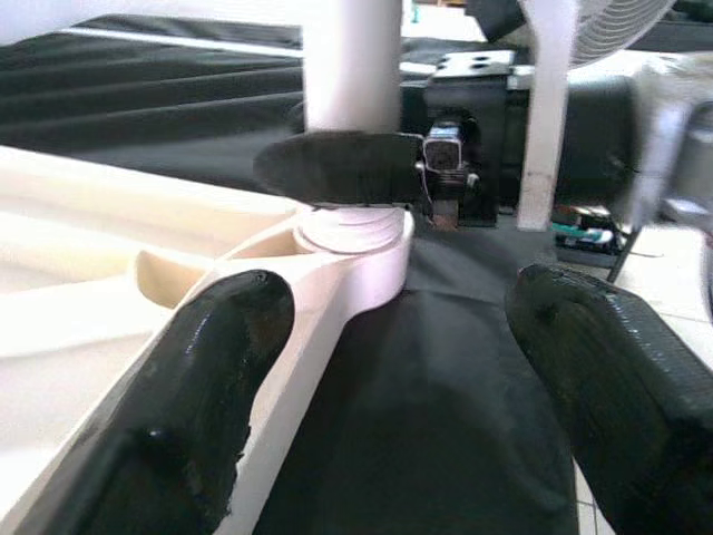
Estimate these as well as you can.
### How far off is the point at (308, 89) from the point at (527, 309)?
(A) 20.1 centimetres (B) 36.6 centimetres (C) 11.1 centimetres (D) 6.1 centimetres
C

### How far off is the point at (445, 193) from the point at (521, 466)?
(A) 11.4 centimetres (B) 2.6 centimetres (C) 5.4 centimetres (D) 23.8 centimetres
A

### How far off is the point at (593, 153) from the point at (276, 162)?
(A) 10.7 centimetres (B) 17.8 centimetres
A

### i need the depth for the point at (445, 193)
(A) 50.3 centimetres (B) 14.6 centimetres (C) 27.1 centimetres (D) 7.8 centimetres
B

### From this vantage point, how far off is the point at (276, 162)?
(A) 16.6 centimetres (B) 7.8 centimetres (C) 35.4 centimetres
A

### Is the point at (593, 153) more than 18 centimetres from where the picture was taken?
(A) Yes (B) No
B

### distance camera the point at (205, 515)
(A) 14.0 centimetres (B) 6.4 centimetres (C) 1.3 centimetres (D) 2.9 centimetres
B

